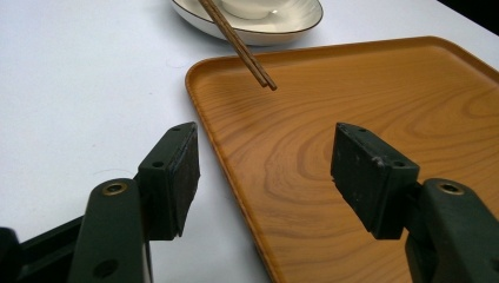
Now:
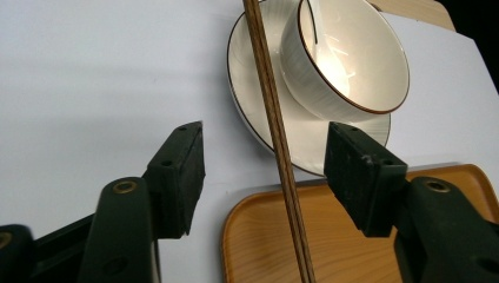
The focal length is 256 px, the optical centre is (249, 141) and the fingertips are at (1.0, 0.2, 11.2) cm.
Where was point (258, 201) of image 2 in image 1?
[215, 67]
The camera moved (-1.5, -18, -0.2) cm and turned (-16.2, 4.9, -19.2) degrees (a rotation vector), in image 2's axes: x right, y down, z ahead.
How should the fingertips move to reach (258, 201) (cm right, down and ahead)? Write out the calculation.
Same point in image 1: (215, 67)
Lens distortion: small
Corrected for the turn = (215, 67) rotated by (16.2, -4.9, 19.2) degrees = (230, -34)
Shift in y = -34 - 201 = -235 px
Pixels from centre = -34 - 141 = -175 px
Depth = (focal length * move down - pixels from centre * move ahead) / shift = (256 * (-18) - (-175) * (-0.2)) / (-235) = (-4608 - 35) / (-235) = -4643 / (-235) = 19.8 cm
Right of the camera = (x - centre x) * depth / focal length = (258 - 249) * 19.8 / 256 = 0.7 cm
Down from the camera = (y - centre y) * depth / focal length = (201 - 141) * 19.8 / 256 = 4.6 cm
From the fingertips = (right, down, depth) - fingertips = (0.7, 4.6, 19.8) - (1.0, 0.2, 11.2) = (-0.3, 4.4, 8.6) cm
Between the fingers? no
